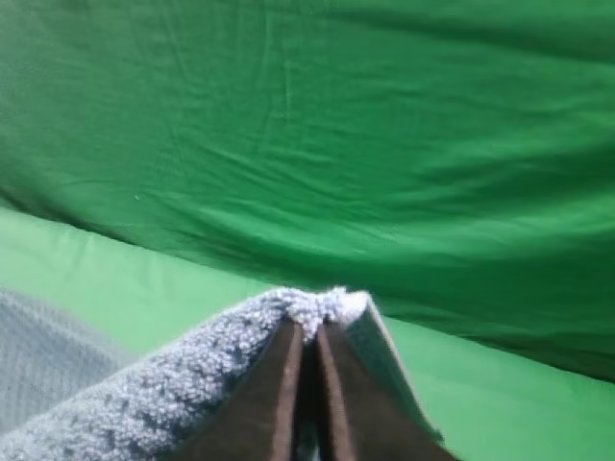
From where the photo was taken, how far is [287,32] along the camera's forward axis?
34.9 cm

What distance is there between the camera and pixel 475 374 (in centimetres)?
47.0

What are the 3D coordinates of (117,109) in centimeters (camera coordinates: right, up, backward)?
(-19.0, 10.9, -47.7)

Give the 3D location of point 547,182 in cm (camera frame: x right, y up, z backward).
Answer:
(18.0, 2.7, -35.9)

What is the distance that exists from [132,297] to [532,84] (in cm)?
46.5

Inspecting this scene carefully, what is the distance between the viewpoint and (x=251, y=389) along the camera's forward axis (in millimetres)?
84

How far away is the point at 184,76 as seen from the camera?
0.414 m

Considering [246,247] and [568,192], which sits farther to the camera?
[246,247]

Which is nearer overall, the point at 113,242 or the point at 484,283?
the point at 484,283

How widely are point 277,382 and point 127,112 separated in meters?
0.448

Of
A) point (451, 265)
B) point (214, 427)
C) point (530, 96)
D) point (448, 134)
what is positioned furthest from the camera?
point (451, 265)

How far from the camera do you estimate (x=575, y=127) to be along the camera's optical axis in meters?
0.322

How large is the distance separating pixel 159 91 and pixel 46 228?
32.3 centimetres

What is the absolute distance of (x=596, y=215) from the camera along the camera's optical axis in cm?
36.0

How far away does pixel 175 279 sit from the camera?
57.1 centimetres

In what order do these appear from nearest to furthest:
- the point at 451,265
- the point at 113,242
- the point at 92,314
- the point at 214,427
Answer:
the point at 214,427
the point at 451,265
the point at 92,314
the point at 113,242

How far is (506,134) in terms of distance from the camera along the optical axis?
0.343 m

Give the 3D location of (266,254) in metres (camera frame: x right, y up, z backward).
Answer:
(-0.049, -0.044, -0.563)

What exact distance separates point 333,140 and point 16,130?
391 mm

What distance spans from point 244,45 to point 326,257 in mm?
247

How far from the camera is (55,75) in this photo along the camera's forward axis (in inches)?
18.50

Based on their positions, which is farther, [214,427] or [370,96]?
[370,96]

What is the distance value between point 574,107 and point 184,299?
0.430 m
